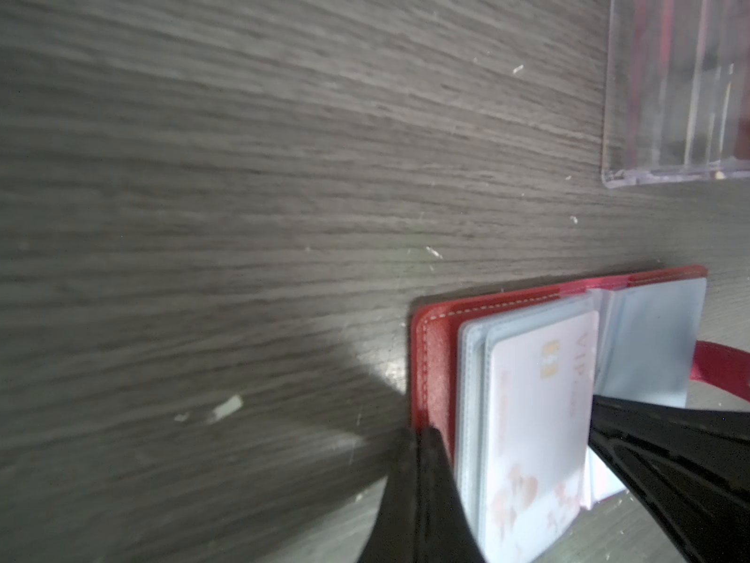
- If the pale pink VIP card at <541, 364> were shoved to the left across the picture, would it head toward the middle or the edge?
= the middle
- To set a sponge in the opposite half of the image from the pale pink VIP card at <541, 364>, should the robot put it in the left or right half?
= left
